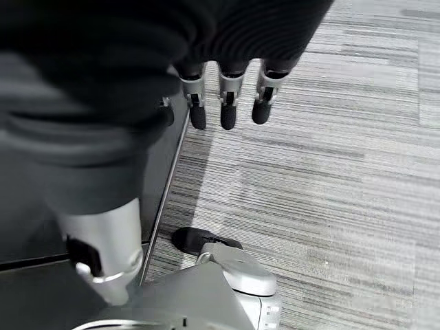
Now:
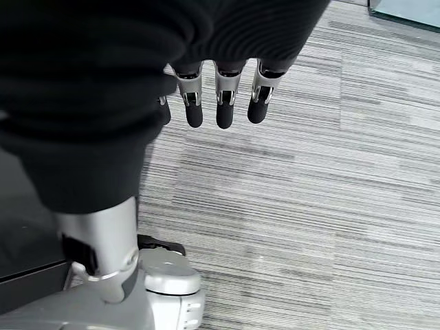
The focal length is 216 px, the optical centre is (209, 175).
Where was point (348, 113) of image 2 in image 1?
[429, 107]
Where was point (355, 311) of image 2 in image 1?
out of view
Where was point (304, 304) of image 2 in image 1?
[377, 318]
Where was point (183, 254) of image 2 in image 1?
[242, 252]
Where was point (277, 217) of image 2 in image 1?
[345, 221]
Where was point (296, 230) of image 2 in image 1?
[368, 236]
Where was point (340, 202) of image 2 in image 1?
[422, 207]
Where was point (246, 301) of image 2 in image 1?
[309, 308]
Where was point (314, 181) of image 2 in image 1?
[389, 182]
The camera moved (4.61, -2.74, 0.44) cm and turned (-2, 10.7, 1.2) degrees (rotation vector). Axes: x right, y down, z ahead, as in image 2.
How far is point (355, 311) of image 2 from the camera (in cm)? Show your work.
Same point in image 1: out of view, so can't triangulate
Depth by eye ≈ 54.4 cm
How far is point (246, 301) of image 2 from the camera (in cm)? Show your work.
Same point in image 1: (309, 308)
Lens distortion: small
Corrected for the turn = (309, 308) rotated by (2, -10.7, -1.2) degrees = (264, 288)
Parallax in x = 264 − 246 = 18 px
Pixels from centre = 264 − 209 = 55 px
Depth = (focal length × move right − pixels from centre × move ahead) ÷ parallax = (216 × 4.61 − 55 × 0.44) ÷ 18 = (995.76 − 24.2) ÷ 18 = 971.56 ÷ 18 = 54.0 cm
